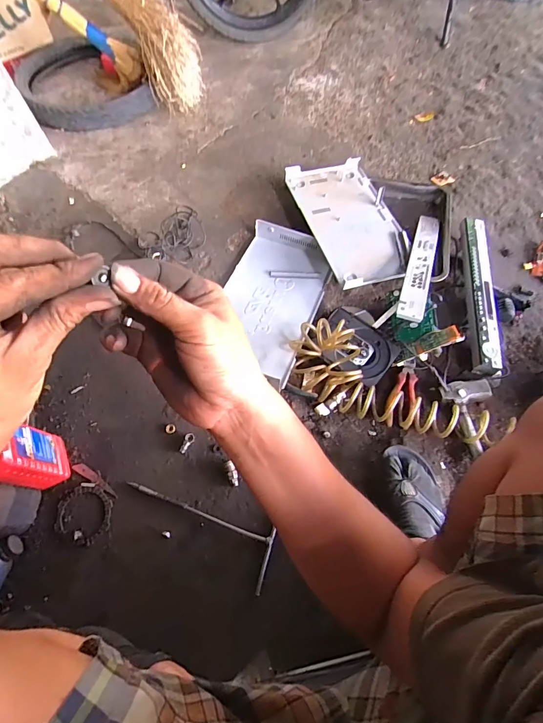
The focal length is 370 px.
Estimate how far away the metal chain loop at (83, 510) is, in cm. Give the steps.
Opposite edges: (90, 482), (78, 546)
Actual size ~ 13.2 cm
Apparent size = sqrt((90 - 78)**2 + (546 - 482)**2) = 65 px
Distance from the camera = focal length * actual size / apparent size = 370 * 13.2 / 65 = 75.1 cm
